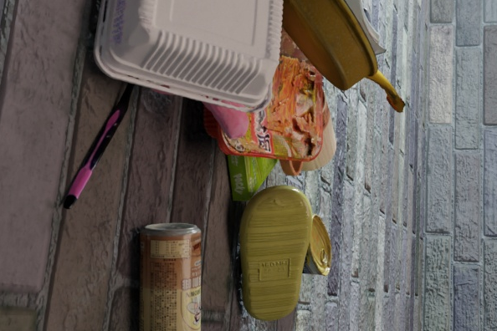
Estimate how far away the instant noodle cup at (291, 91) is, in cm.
90.6
